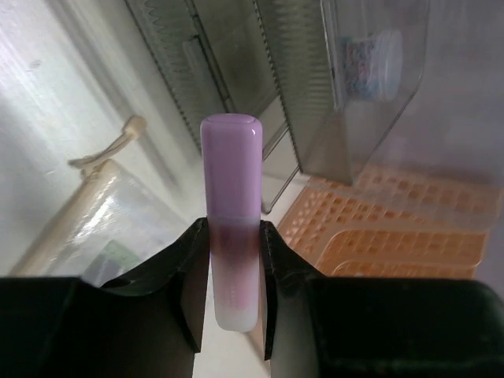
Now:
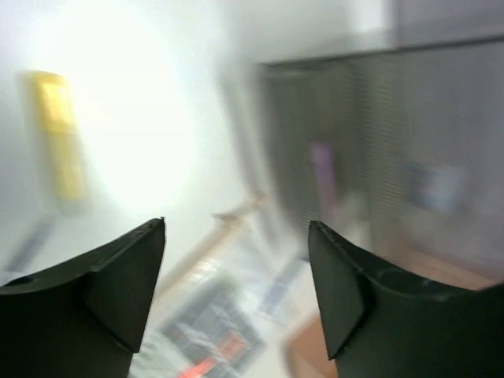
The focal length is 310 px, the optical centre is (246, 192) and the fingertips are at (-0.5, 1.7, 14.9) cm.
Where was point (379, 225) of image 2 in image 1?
[303, 136]
